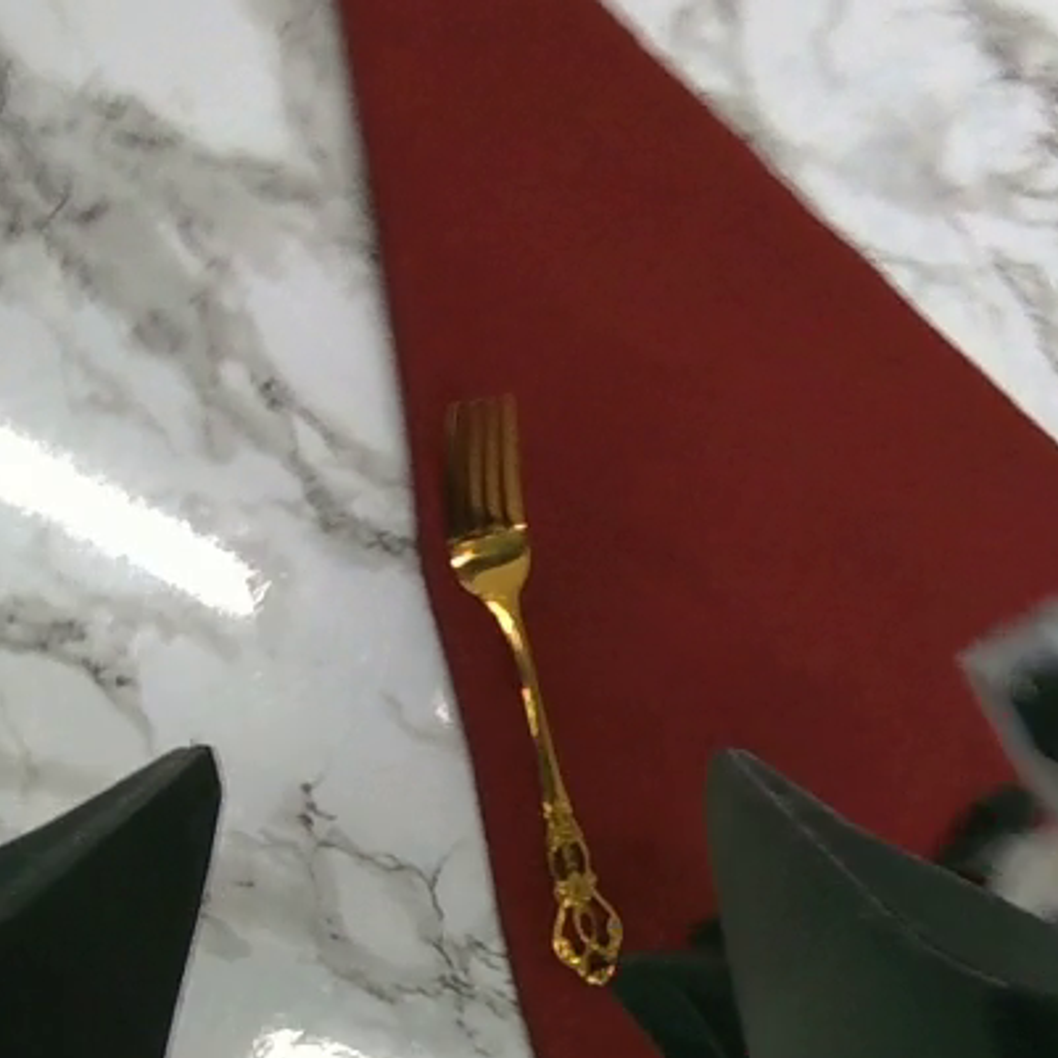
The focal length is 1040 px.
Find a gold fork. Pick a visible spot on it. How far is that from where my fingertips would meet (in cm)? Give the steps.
Where the fingertips would meet: pixel (458, 776), depth ≈ 14.9 cm
Gold fork: pixel (486, 513), depth ≈ 34.1 cm
Forward = object depth - fingertip depth = 34.1 - 14.9 = 19.2 cm
Right of the fingertips ≈ 0.1 cm
Down from the fingertips ≈ -6.2 cm
Total distance = √(forward² + right² + down²) = √(19.2² + 0.1² + (-6.2)²) = 20.2 cm
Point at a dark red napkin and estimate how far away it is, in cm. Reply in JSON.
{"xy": [787, 499], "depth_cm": 39.2}
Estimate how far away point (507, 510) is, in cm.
34.2
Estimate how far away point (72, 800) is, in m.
0.309
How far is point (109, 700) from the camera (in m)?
0.313
